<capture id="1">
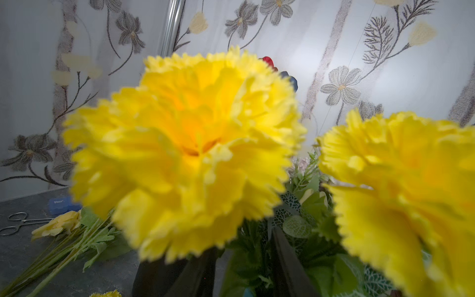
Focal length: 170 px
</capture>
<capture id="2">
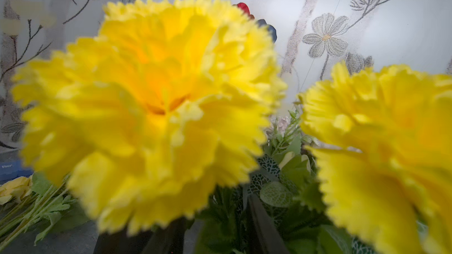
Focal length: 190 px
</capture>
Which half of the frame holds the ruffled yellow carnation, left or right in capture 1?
right
